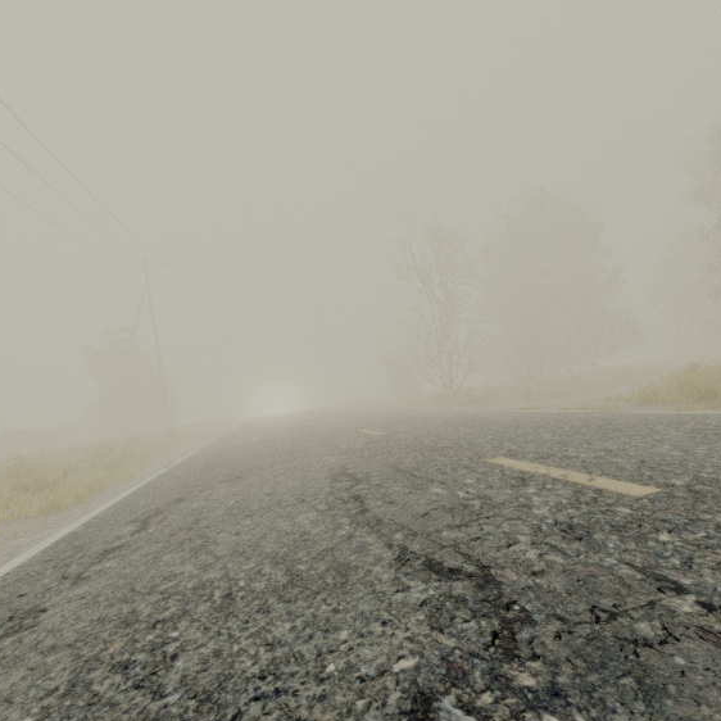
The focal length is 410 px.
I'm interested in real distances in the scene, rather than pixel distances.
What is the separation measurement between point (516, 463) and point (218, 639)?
2454mm

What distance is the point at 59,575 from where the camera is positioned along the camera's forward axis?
251 cm

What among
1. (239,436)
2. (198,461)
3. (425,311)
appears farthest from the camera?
(425,311)

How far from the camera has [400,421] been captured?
923cm

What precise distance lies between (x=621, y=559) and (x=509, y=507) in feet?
2.52

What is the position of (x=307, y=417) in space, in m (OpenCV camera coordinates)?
(-2.38, 2.57, 18.94)

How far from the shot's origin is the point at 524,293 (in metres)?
23.1

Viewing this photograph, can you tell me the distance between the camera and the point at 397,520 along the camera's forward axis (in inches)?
91.1

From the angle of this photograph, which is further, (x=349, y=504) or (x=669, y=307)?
(x=669, y=307)

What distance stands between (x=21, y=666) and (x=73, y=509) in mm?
4969

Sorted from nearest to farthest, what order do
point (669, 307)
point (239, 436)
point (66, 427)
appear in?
point (239, 436) < point (66, 427) < point (669, 307)

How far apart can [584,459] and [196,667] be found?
277 centimetres

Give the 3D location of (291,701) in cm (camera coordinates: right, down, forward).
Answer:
(-17, 86, 108)

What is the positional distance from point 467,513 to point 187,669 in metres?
1.44

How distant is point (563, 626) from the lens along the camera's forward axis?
1.15m

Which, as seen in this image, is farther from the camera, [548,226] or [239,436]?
[548,226]

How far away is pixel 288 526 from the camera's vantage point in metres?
2.57

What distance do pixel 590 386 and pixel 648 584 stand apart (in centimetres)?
1822

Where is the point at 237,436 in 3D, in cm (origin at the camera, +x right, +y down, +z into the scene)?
(-379, 236, 1306)

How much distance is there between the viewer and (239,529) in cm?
272

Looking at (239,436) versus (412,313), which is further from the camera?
(412,313)

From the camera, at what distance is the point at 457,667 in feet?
3.52

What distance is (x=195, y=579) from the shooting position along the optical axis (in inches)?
79.5
